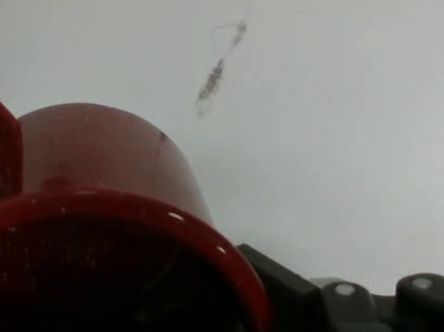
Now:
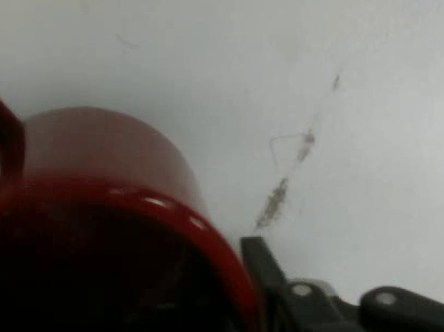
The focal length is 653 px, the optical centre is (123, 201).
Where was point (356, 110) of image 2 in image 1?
[278, 5]
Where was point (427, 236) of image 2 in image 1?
[335, 106]
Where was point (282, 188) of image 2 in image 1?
[219, 67]
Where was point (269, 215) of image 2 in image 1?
[208, 89]
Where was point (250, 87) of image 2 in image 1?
out of view
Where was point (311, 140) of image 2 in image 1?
[243, 28]
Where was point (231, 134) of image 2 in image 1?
[180, 24]
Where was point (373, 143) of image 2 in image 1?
[290, 30]
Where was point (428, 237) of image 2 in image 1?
[335, 107]
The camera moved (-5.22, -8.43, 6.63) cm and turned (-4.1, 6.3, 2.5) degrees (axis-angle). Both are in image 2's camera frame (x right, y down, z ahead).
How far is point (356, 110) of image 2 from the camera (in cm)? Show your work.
In image 1: (278, 5)
Lens distortion: small
With the camera's turn undone = (278, 5) rotated by (4.1, -6.3, -2.5) degrees = (197, -48)
Shift in x = 197 - 356 = -159 px
Pixels from centre = 197 - 123 = 74 px
Depth = (focal length × move right - pixels from centre × move ahead) / shift = (653 × (-5.22) - 74 × 6.63) / (-159) = (-3408.66 - 490.62) / (-159) = -3899.28 / (-159) = 24.5 cm
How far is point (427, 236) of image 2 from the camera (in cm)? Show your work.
In image 1: (335, 106)
Lens distortion: small
With the camera's turn undone = (335, 106) rotated by (4.1, -6.3, -2.5) degrees = (255, 54)
Shift in y = 54 - 236 = -182 px
Pixels from centre = 54 - 201 = -147 px
Depth = (focal length × move down - pixels from centre × move ahead) / shift = (653 × (-8.43) - (-147) × 6.63) / (-182) = (-5504.79 - (-974.61)) / (-182) = -4530.18 / (-182) = 24.9 cm
